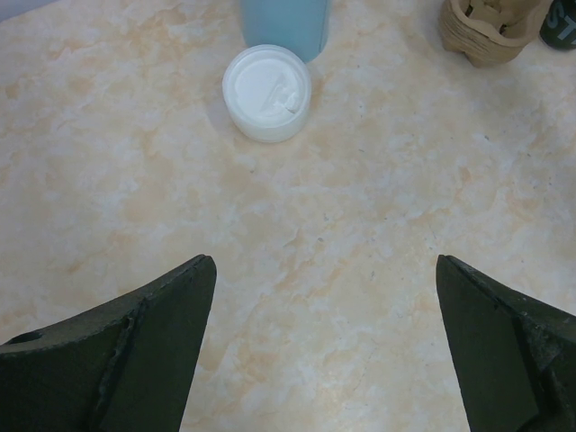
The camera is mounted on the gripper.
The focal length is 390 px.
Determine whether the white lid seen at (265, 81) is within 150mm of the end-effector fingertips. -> Nope
